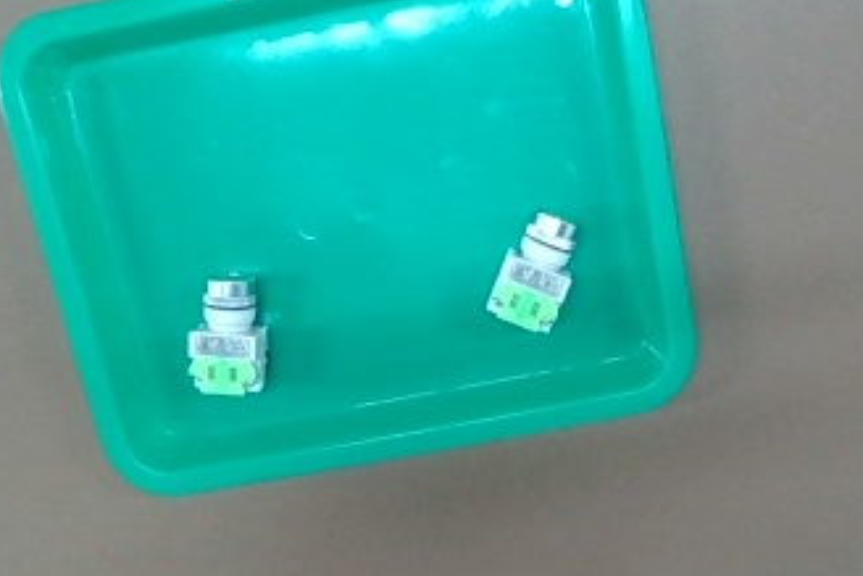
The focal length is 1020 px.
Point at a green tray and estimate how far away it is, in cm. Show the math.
Pixel: (340, 130)
Edge pixels: (48, 263), (664, 150)
Size in the image = sqrt((664 - 48)^2 + (263 - 150)^2) = 626 px
Real size ≈ 33.0 cm
Depth = focal length * real size / size in the image = 1020 * 33.0 / 626 = 53.8 cm
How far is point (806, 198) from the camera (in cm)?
56.2
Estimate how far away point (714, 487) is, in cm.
60.2
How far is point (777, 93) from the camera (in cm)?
54.9
